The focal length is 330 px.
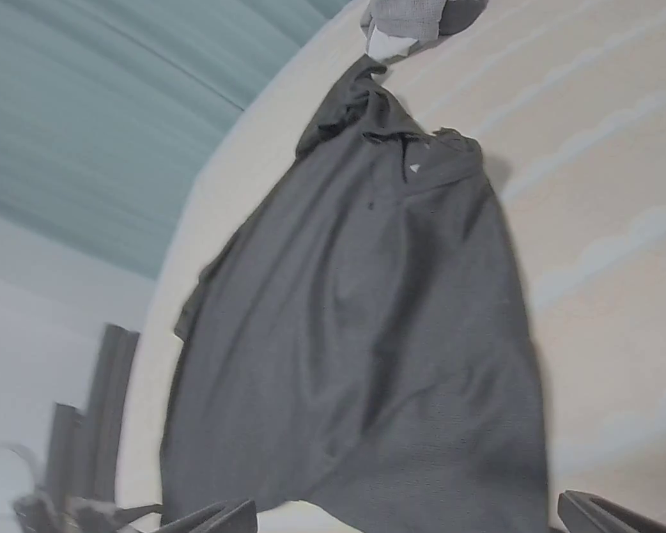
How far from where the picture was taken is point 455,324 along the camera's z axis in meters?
0.168

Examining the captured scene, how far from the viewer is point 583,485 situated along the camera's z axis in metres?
0.090

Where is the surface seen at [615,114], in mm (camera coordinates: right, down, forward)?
(161, -102, 150)

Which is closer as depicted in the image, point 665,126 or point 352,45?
point 665,126

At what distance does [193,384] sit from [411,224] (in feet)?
1.358

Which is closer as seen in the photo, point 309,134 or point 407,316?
point 407,316

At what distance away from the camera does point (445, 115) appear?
0.277m

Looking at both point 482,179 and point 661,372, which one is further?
point 482,179

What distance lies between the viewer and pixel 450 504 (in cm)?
12.4

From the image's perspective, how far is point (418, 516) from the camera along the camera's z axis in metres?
0.134

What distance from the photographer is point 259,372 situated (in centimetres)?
31.4

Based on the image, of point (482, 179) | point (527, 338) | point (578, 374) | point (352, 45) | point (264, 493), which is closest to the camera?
point (578, 374)

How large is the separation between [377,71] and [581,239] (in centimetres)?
35.5

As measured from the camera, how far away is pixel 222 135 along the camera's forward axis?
1790mm

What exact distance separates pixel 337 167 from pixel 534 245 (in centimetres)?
25.2

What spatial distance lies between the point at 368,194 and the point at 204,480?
14.28 inches

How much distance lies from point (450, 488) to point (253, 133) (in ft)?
3.214

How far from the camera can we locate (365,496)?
0.160m

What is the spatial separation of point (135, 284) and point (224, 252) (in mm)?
2469

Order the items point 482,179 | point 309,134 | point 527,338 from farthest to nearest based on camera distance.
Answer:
point 309,134, point 482,179, point 527,338

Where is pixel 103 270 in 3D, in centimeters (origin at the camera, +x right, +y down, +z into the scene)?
(-180.2, -3.6, 242.4)

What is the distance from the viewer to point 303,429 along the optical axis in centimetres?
22.5

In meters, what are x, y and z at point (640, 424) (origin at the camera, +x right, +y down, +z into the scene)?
(0.118, 0.057, 0.083)
